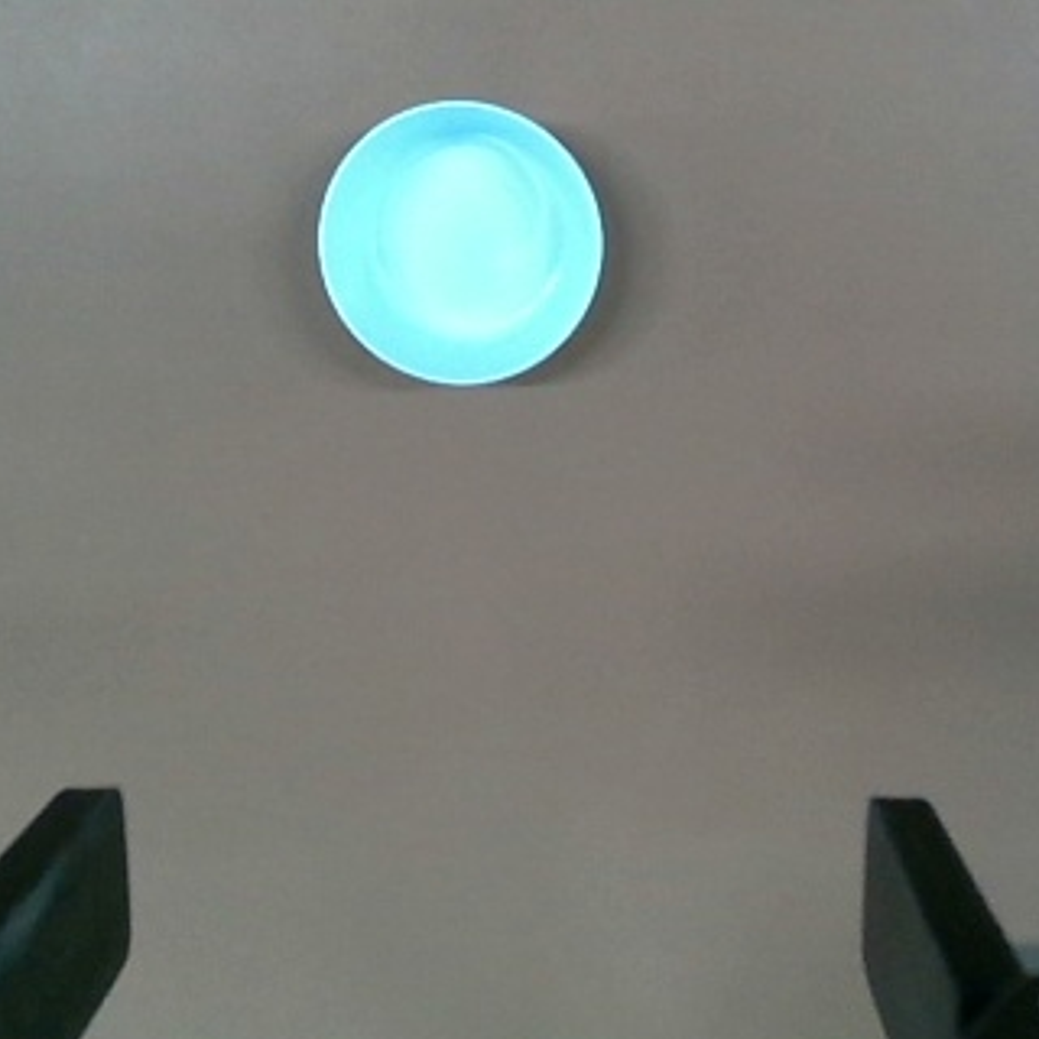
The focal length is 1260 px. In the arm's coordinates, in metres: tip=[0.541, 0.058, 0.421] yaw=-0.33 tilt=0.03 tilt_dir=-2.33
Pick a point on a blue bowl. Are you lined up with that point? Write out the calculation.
Blue bowl: pixel (459, 228)
Where the gripper would land: (573, 362)
Offset right in the picture ≈ -0.051 m
Offset up in the picture ≈ 0.062 m
Picture right, in the arm's axes = (cos(yaw), sin(yaw)) = (cos(-0.33), sin(-0.33)) = (0.946, -0.324)
Picture up, in the arm's axes = (-sin(yaw), cos(yaw)) = (0.324, 0.946)
Move = offset right * picture right + offset up * picture up = -0.051 * (0.946, -0.324) + 0.062 * (0.324, 0.946) = (-0.028, 0.075) m
Goal = tip + move = (0.541, 0.058) + (-0.028, 0.075) = (0.513, 0.133) m
Distance to move = sqrt((-0.028)^2 + 0.075^2) = 0.080 m
Lined up (within 0.02 m)? 0.080 >= 0.02, so no
